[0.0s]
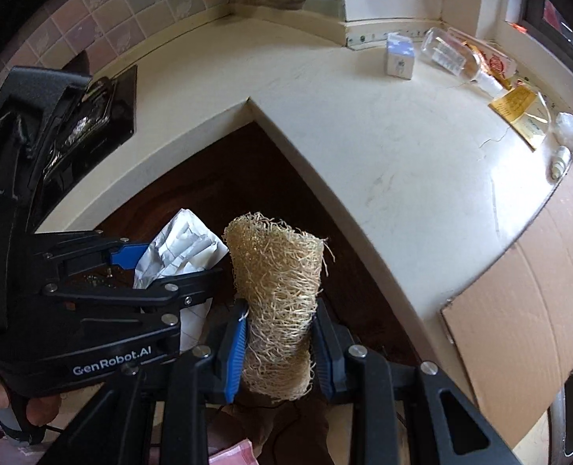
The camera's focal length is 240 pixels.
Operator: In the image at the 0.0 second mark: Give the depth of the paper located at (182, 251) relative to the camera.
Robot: 14.2 cm
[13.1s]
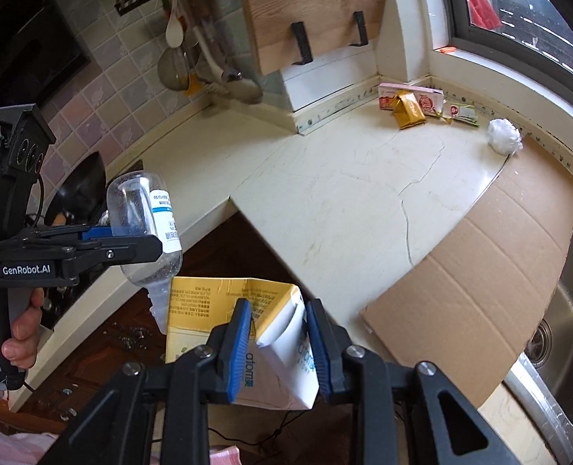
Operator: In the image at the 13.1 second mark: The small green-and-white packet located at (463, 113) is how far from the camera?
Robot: 35.1 cm
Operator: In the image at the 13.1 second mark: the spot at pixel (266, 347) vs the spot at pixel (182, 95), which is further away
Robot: the spot at pixel (182, 95)
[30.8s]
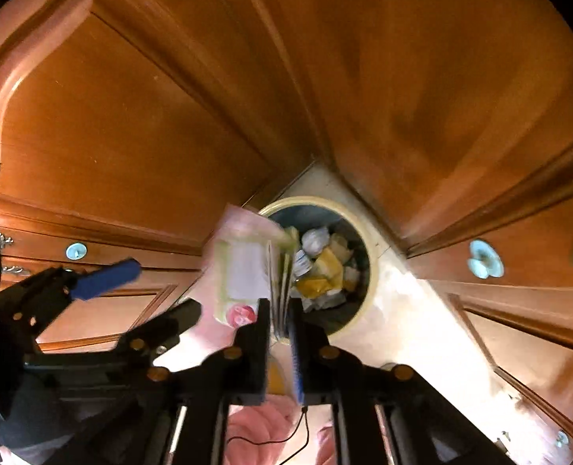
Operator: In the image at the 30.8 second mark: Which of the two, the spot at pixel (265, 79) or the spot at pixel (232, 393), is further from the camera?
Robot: the spot at pixel (265, 79)
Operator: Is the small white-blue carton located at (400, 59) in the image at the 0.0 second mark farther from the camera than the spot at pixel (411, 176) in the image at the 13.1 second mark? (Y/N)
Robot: N
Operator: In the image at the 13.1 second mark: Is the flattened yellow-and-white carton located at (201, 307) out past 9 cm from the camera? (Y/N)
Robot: Y
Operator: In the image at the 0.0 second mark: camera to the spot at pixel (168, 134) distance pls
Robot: 25.0 cm
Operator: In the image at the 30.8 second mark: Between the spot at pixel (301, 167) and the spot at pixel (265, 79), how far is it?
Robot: 29.8 cm
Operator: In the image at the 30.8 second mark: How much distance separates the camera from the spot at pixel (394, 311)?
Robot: 50.6 cm
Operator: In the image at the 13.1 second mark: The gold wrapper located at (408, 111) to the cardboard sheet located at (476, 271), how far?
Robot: 30.5 cm
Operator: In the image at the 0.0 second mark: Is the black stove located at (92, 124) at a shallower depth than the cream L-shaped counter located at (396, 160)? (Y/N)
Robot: N
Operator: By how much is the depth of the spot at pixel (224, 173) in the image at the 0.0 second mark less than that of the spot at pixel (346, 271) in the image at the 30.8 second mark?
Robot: 12.9 cm
